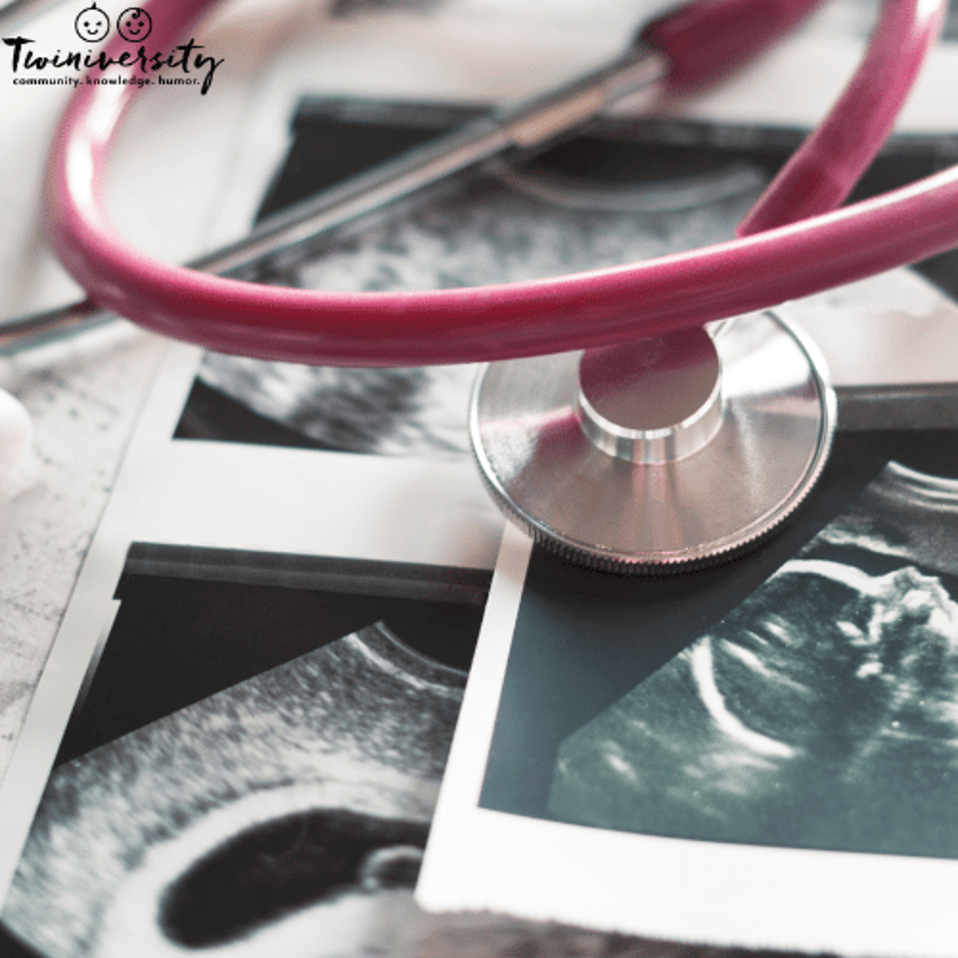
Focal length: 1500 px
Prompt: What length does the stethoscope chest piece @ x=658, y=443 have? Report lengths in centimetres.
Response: Around 4.5 centimetres long.

